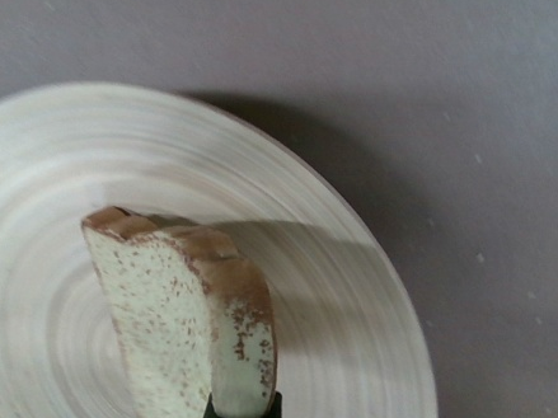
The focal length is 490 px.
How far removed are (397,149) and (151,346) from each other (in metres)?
0.138

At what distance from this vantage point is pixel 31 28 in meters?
0.256

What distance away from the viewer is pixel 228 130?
201 millimetres

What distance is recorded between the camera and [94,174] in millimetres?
236

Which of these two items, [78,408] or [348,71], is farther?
[78,408]

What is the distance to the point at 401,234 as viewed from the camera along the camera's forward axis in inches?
9.01

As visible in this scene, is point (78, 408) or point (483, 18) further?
point (78, 408)

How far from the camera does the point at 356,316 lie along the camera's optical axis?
20.6 cm

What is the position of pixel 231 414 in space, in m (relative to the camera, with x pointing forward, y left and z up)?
(0.132, 0.013, -0.057)

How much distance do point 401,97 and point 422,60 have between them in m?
0.017

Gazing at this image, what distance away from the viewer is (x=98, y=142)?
0.227 metres

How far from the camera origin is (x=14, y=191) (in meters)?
0.248

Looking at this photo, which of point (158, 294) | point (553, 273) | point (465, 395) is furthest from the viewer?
point (465, 395)

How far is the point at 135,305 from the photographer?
20.4cm

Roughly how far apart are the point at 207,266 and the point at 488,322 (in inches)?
5.75

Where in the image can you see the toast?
(202, 329)

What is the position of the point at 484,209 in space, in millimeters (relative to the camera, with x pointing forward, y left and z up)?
(217, -91, 0)

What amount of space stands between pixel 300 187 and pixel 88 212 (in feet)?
0.377
